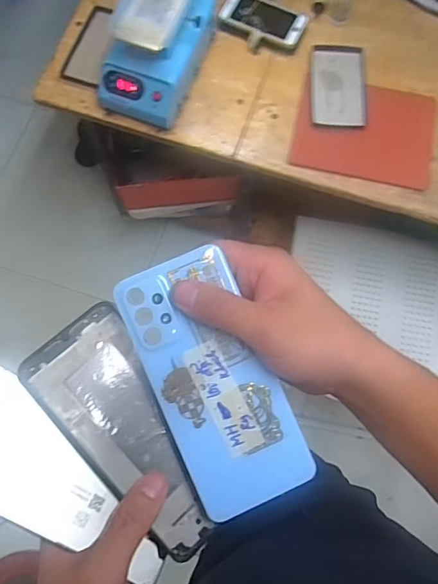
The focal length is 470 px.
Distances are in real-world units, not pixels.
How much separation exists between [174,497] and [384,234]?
0.926 metres

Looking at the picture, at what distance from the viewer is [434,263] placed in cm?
106.0

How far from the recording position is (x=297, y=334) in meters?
0.269

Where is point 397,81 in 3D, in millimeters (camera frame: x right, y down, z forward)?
(324, -384, 853)

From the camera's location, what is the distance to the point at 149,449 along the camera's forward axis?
30.8 centimetres

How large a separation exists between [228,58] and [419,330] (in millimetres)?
697

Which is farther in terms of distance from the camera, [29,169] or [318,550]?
[29,169]

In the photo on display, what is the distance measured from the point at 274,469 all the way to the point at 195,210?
1.119m

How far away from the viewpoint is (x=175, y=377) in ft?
0.965

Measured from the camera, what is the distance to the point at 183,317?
11.65 inches

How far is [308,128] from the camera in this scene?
0.838 metres

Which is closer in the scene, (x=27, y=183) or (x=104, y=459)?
(x=104, y=459)

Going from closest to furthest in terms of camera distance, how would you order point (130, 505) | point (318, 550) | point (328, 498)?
point (130, 505) < point (318, 550) < point (328, 498)

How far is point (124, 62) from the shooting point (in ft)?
2.562

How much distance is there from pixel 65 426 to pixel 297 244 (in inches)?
33.99

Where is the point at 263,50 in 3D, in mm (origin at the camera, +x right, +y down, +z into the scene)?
(83, -452, 876)

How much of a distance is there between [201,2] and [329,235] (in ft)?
1.771

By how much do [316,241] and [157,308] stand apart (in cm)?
83.9

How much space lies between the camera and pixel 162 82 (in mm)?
783

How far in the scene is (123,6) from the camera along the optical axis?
29.45 inches

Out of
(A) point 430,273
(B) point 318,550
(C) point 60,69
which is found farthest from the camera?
(A) point 430,273

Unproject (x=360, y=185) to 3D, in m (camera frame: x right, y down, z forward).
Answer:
(0.252, -0.190, 0.832)

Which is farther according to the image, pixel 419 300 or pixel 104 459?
pixel 419 300
